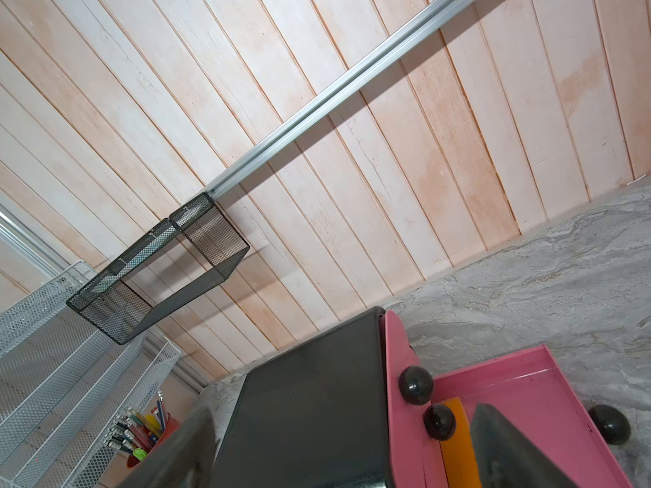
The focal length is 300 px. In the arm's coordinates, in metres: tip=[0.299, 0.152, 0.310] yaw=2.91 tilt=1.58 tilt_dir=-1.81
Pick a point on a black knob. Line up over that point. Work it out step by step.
Black knob: at (416, 380)
Going straight down, the gripper lands: below the picture
Offset right in the picture ≈ -0.024 m
Offset up in the picture ≈ 0.131 m
Picture right, in the arm's axes = (cos(yaw), sin(yaw)) = (cos(2.91), sin(2.91)) = (-0.973, 0.230)
Picture up, in the arm's axes = (-sin(yaw), cos(yaw)) = (-0.230, -0.973)
Move = offset right × picture right + offset up × picture up = -0.024 × (-0.973, 0.230) + 0.131 × (-0.230, -0.973) = (-0.007, -0.133) m
Goal = tip + move = (0.299, 0.152) + (-0.007, -0.133) = (0.292, 0.019) m
Length of the move = √((-0.007)² + (-0.133)²) = 0.133 m
Lined up to begin with (within 0.02 m)? 0.133 ≥ 0.02, so no
